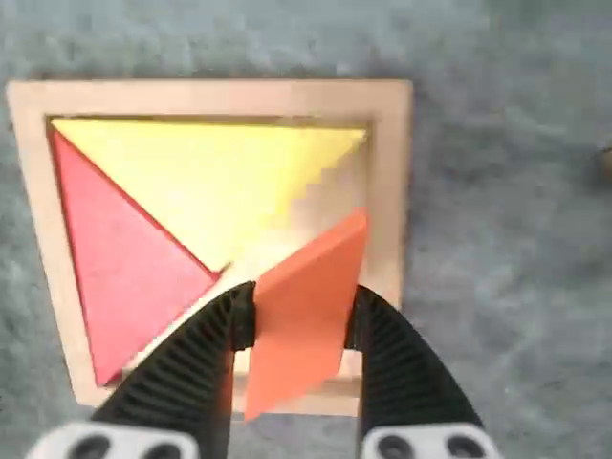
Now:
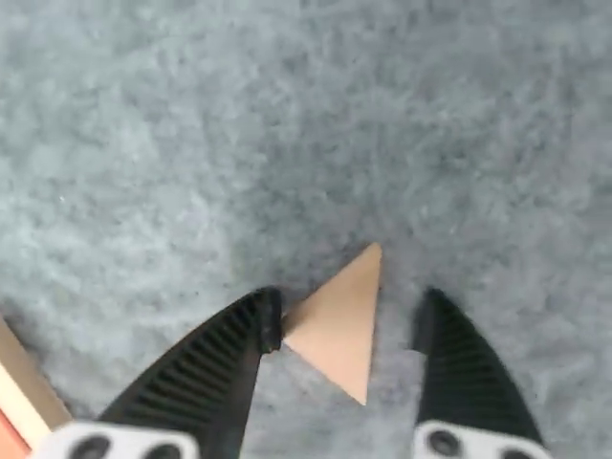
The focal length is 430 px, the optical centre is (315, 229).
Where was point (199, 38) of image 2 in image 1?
out of view
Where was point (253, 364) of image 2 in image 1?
on the gripper
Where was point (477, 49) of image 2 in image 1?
out of view
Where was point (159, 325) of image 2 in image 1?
[507, 123]
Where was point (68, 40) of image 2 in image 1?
out of view
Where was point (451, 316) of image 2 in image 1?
on the gripper
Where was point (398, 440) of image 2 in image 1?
out of view
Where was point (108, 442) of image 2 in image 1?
on the gripper
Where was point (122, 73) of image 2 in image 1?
out of view
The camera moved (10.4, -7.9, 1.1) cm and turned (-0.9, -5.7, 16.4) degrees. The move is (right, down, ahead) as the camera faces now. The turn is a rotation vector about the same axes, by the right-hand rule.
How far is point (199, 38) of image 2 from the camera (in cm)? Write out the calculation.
In image 1: out of view, so can't triangulate
Estimated depth ≈ 9.2 cm
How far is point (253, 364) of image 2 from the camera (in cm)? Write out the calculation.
In image 1: it moves with the camera, so can't triangulate
Estimated depth ≈ 10.5 cm
